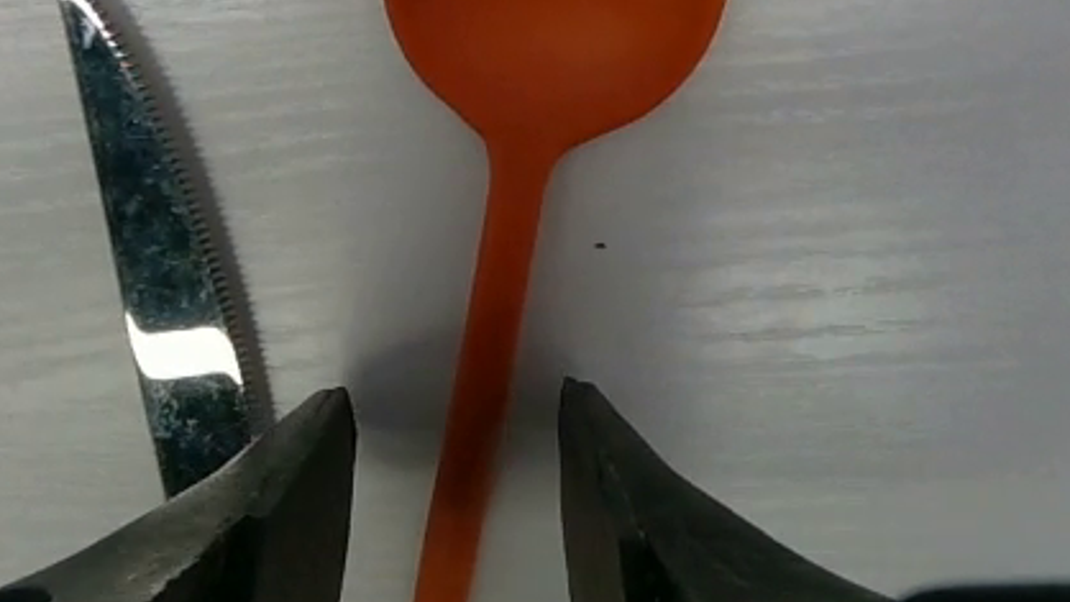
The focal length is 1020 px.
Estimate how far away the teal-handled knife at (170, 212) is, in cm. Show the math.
Real size ≈ 1.5 cm
Edges: (108, 227), (213, 202)
Size in pixels = √((213 − 108)² + (227 − 202)²) = 108 px
Distance from the camera = focal length × real size / size in pixels = 1020 × 1.5 / 108 = 14.2 cm
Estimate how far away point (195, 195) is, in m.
0.14
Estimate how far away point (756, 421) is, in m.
0.15
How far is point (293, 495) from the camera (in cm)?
10.3
